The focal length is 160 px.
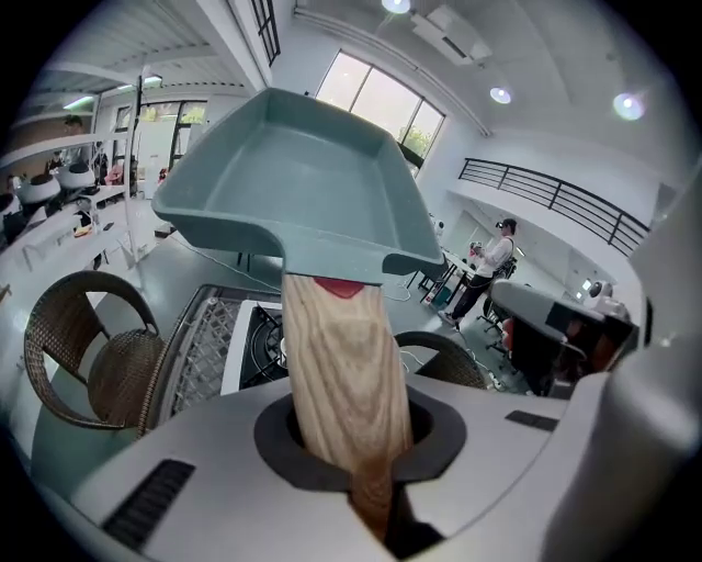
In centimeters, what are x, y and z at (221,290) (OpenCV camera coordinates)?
(-44.4, 2.3, 47.2)

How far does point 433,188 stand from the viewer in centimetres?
451.7

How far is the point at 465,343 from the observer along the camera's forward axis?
204.4 cm

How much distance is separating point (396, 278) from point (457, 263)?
1.048 metres

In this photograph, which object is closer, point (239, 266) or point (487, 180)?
point (239, 266)

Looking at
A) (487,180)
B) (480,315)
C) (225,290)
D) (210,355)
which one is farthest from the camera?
(487,180)

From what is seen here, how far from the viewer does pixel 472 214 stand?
517.9 centimetres

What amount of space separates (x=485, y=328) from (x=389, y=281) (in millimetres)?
2109

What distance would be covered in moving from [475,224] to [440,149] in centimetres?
318.5

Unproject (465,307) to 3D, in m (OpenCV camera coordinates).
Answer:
(1.690, 0.369, 2.208)

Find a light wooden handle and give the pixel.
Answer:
(339, 362)

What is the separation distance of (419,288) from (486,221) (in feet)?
16.436

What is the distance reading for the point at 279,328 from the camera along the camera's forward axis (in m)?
0.364

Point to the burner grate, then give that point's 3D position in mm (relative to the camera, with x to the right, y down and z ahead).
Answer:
(260, 336), at (-206, 118, 332)

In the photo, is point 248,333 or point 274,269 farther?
point 274,269

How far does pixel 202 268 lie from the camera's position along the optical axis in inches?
50.92

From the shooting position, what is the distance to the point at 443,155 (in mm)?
3937

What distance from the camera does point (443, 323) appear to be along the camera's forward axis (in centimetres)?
225.8

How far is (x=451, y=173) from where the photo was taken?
4297mm
